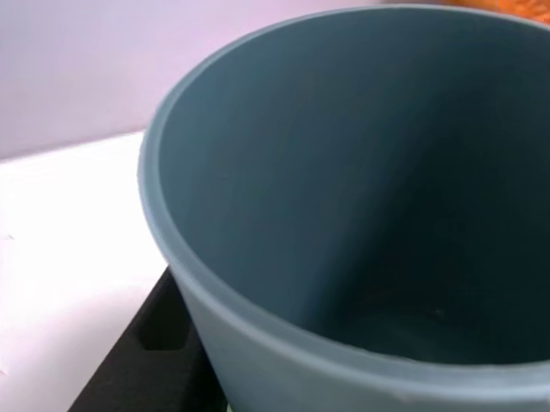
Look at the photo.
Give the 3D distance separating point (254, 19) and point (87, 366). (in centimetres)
I'd say 18.9 centimetres.

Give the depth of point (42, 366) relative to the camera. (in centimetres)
20.4 centimetres, roughly.

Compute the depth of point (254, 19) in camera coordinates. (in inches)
10.7 inches, roughly.

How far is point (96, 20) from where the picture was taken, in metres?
Depth: 0.246 metres.

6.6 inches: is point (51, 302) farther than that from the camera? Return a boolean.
True

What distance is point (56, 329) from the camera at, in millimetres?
The depth is 216 millimetres.

